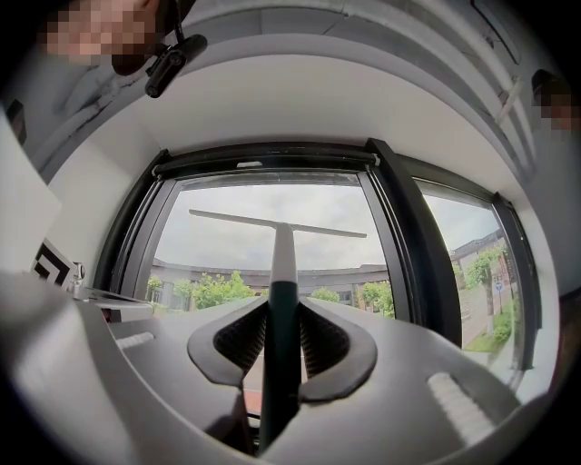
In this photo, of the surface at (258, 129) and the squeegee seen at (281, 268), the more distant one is the surface at (258, 129).
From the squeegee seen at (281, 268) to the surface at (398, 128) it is 26 inches.
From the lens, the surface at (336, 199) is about 18 inches away.
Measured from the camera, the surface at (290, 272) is 4 inches away.
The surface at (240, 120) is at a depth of 15 inches.
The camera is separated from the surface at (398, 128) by 14 inches.
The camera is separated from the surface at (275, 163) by 16 inches.
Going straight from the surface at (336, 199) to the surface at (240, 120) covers 17 inches.
